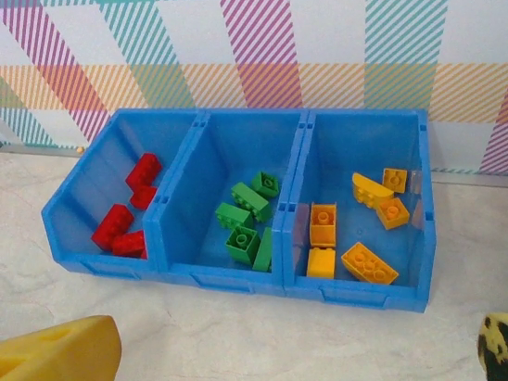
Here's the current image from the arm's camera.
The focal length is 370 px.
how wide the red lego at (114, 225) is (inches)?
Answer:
about 1.3 inches
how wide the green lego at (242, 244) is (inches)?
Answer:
about 1.5 inches
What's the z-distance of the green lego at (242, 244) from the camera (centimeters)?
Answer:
about 46.0 centimeters
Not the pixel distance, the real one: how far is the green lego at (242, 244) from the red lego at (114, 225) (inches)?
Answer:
about 8.0 inches
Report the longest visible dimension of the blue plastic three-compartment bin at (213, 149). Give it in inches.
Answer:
about 18.0 inches
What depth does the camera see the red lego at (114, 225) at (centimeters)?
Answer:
about 52.1 centimeters
